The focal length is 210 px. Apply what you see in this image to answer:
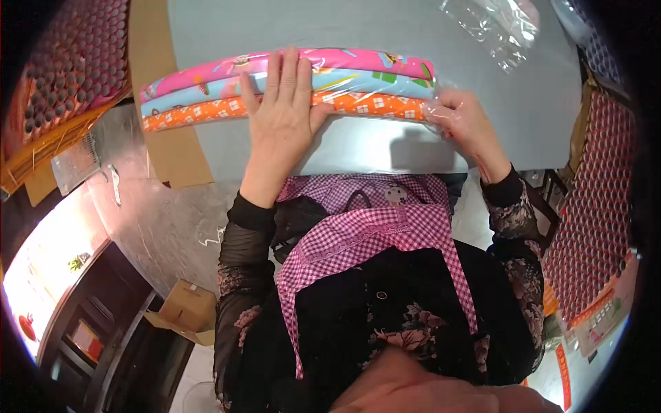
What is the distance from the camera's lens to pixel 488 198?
249 mm

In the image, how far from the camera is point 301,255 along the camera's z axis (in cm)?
25.4

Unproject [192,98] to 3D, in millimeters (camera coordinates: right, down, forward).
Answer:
(-190, -157, 241)

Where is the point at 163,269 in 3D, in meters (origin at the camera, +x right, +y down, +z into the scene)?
(-1.345, 0.554, 1.384)

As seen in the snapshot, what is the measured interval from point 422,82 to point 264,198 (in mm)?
265

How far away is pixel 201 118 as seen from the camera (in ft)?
0.864

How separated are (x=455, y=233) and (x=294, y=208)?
899mm

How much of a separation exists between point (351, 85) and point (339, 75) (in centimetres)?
2.0

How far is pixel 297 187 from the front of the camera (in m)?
0.391

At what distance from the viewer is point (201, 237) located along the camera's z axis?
115.6 centimetres

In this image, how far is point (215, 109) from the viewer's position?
255 mm

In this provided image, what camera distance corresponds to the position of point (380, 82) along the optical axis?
0.226 m

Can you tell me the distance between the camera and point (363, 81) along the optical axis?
22.8 cm

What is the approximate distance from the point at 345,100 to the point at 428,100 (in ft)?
0.364

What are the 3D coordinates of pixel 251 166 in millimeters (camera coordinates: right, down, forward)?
(-94, -52, 274)

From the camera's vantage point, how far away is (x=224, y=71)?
0.221 meters

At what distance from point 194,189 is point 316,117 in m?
0.964
